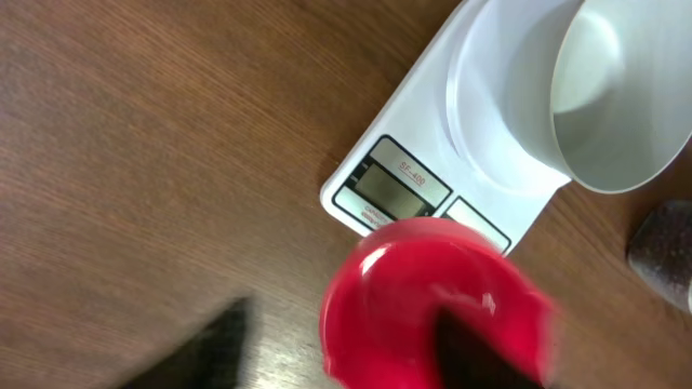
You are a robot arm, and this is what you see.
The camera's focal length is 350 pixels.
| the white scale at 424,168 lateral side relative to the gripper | Right. |
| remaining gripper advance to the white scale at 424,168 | 14.6 centimetres. |
